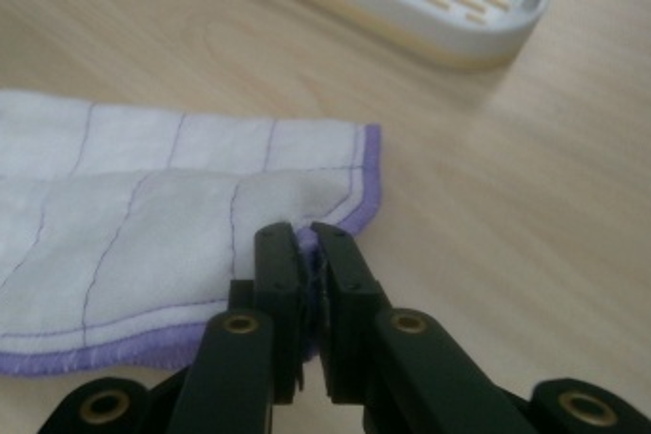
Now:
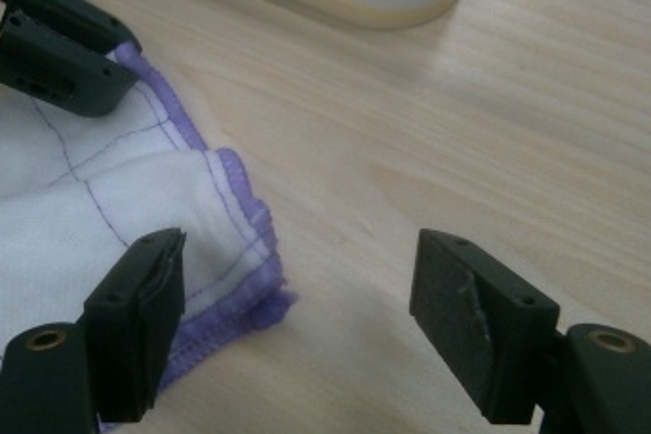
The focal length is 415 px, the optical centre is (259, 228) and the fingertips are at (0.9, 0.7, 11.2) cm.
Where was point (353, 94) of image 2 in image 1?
[427, 112]
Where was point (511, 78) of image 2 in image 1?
[549, 117]
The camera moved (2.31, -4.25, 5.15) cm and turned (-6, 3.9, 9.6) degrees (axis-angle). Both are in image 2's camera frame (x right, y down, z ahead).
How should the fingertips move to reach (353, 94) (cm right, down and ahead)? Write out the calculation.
Same point in image 1: (427, 112)
Lens distortion: small
With the camera's turn undone = (427, 112) rotated by (6, -3.9, -9.6) degrees = (375, 42)
Shift in y = 42 - 94 = -52 px
Pixels from centre = 42 - 228 = -186 px
Depth = (focal length · move down - pixels from centre · move ahead) / shift = (415 · (-4.25) - (-186) · 5.15) / (-52) = (-1763.75 - (-957.9)) / (-52) = -805.85 / (-52) = 15.5 cm
Right of the camera = (x - centre x) · depth / focal length = (353 - 259) · 15.5 / 415 = 3.5 cm
Down from the camera = (y - centre y) · depth / focal length = (94 - 228) · 15.5 / 415 = -5.0 cm
Offset = (right, down, depth) - fingertips = (3.5, -5.0, 15.5) - (0.9, 0.7, 11.2) = (2.6, -5.7, 4.3) cm
Is that point where the fingertips would close? no
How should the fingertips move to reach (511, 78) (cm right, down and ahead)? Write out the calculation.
Same point in image 1: (549, 117)
Lens distortion: small
With the camera's turn undone = (549, 117) rotated by (6, -3.9, -9.6) degrees = (494, 30)
Shift in y = 30 - 78 = -48 px
Pixels from centre = 30 - 228 = -198 px
Depth = (focal length · move down - pixels from centre · move ahead) / shift = (415 · (-4.25) - (-198) · 5.15) / (-48) = (-1763.75 - (-1019.7)) / (-48) = -744.05 / (-48) = 15.5 cm
Right of the camera = (x - centre x) · depth / focal length = (511 - 259) · 15.5 / 415 = 9.4 cm
Down from the camera = (y - centre y) · depth / focal length = (78 - 228) · 15.5 / 415 = -5.6 cm
Offset = (right, down, depth) - fingertips = (9.4, -5.6, 15.5) - (0.9, 0.7, 11.2) = (8.5, -6.3, 4.3) cm
Is that point where the fingertips would close? no
